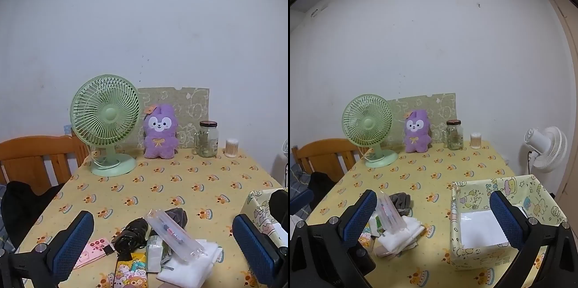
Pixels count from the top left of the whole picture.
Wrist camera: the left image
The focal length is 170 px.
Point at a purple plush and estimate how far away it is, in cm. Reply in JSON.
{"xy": [160, 134], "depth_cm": 64.4}
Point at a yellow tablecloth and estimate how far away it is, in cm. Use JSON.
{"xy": [160, 186], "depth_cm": 48.3}
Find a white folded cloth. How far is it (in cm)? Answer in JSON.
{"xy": [188, 269], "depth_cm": 20.2}
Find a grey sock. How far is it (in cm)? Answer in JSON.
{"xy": [178, 215], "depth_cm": 29.5}
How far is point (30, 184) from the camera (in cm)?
78.0
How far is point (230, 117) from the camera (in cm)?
73.0
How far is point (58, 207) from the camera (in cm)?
38.5
